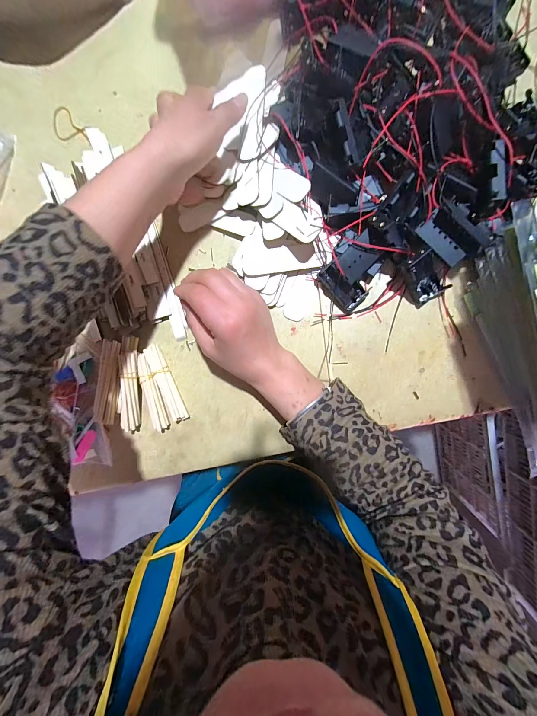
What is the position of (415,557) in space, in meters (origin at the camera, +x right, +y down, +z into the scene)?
(0.124, 0.169, 0.238)

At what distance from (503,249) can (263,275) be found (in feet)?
0.813

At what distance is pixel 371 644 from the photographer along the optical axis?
0.178 metres

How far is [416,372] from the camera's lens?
0.343m

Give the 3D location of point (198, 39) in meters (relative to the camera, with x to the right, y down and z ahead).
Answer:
(-0.088, -0.400, 0.356)

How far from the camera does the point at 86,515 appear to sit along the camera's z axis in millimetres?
1088

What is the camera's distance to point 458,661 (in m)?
0.177

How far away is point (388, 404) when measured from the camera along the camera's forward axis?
34.9cm

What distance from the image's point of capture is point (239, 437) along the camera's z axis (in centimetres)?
37.0

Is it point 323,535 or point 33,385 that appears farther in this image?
point 323,535

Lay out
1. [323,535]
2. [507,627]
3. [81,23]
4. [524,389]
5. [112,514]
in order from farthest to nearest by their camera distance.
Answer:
[112,514] > [81,23] > [524,389] > [323,535] > [507,627]

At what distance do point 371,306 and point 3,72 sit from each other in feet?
1.899

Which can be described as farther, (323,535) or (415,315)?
(415,315)

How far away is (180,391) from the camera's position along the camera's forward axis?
0.376 meters

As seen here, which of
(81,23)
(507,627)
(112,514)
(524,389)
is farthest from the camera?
(112,514)

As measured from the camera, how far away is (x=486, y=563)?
9.02 inches

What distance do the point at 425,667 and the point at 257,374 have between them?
0.238 metres

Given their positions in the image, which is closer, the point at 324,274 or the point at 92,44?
the point at 324,274

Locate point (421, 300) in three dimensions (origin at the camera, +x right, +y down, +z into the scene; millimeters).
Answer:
(179, -67, 332)

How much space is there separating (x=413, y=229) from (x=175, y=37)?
15.22 inches

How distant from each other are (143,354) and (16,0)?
1.376ft

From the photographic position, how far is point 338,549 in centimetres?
25.2

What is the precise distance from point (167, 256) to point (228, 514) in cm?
31.4
